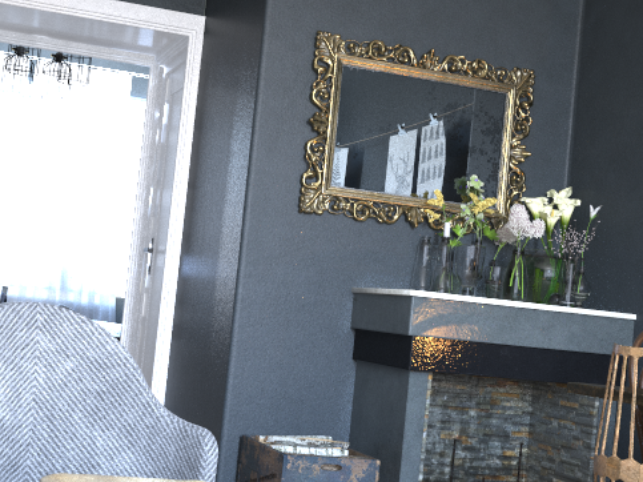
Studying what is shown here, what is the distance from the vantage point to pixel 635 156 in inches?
193

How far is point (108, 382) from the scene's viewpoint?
2683mm

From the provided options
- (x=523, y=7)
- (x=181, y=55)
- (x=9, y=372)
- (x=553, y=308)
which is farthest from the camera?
(x=181, y=55)

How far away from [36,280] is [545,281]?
20.1 feet

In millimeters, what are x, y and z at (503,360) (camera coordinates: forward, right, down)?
(4595, 709, 463)

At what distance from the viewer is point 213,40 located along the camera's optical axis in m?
5.73

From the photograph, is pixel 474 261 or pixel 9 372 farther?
pixel 474 261

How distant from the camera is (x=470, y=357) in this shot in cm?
454

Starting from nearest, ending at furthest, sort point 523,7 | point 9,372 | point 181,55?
1. point 9,372
2. point 523,7
3. point 181,55

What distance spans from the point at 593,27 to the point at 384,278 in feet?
4.92

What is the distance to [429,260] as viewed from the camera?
5052 millimetres

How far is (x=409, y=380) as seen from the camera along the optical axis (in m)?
4.49

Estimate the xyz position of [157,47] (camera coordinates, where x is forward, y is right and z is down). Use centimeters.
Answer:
(658, -91, -108)

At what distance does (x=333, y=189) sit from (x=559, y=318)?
1074 millimetres

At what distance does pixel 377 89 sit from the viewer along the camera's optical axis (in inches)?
199

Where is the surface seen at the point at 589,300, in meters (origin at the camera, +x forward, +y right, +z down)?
(5.10, 1.15, 0.26)

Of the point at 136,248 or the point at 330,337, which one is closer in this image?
the point at 330,337

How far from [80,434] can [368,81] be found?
107 inches

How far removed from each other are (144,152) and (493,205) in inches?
94.9

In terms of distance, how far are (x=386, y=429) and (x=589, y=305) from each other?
111 cm

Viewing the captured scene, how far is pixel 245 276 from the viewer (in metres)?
4.85

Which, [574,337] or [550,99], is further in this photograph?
[550,99]

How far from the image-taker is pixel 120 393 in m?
2.68
